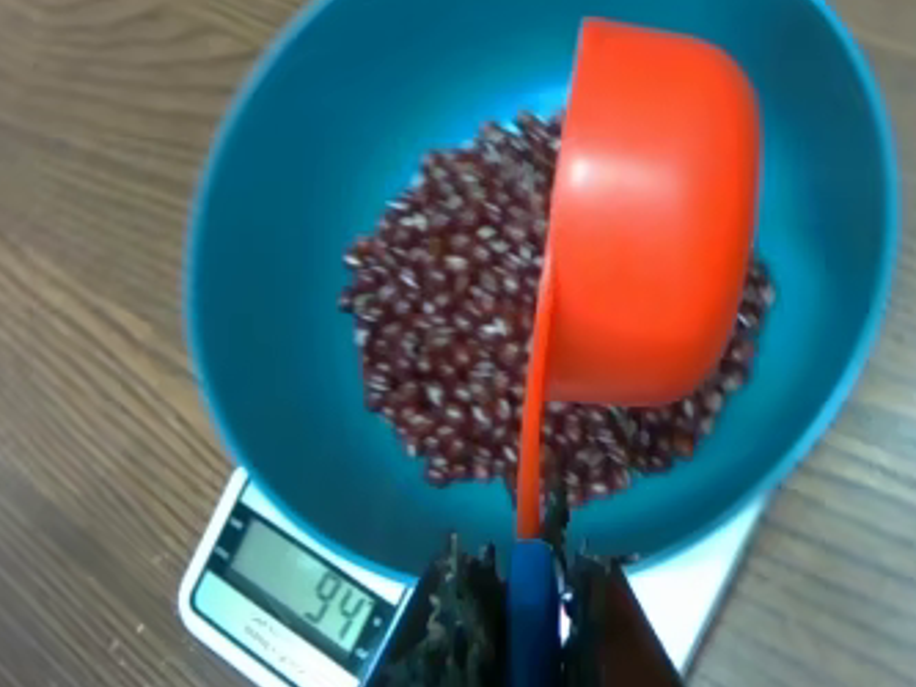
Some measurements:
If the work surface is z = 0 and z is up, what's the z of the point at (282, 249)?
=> Its height is 7.6cm.
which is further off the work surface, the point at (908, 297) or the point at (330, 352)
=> The point at (330, 352) is higher.
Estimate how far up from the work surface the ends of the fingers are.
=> I'd estimate 18.4cm.
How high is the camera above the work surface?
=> The camera is at 28.2cm.
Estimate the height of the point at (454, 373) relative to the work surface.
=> Its height is 5.7cm.
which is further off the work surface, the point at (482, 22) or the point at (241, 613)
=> It's the point at (482, 22).
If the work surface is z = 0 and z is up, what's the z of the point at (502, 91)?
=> It's 5.3cm up.
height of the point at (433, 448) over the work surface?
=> Its height is 5.4cm.
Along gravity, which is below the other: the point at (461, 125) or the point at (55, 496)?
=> It's the point at (55, 496).
